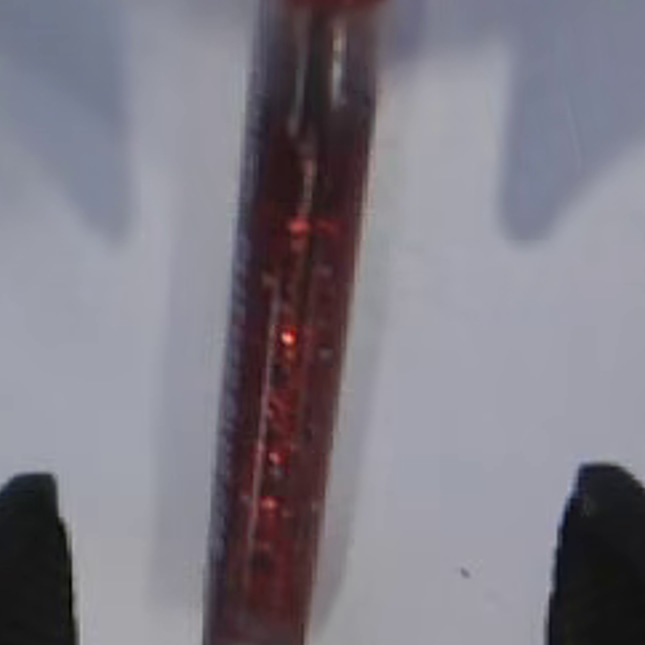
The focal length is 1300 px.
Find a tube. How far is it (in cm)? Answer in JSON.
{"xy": [299, 257], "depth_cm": 14.9}
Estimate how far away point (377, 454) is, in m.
0.17
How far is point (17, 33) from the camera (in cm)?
15.2
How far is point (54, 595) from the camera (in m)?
0.11
